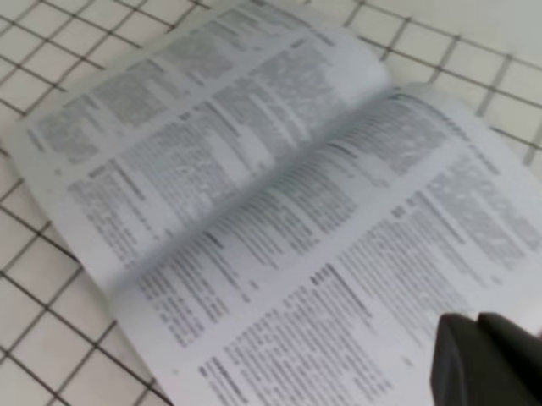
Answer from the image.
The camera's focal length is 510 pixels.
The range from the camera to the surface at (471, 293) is 26.6 cm.
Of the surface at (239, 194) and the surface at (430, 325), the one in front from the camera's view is the surface at (430, 325).
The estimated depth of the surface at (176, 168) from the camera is 31.5 cm.
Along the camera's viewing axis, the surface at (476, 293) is 26.6 cm out.
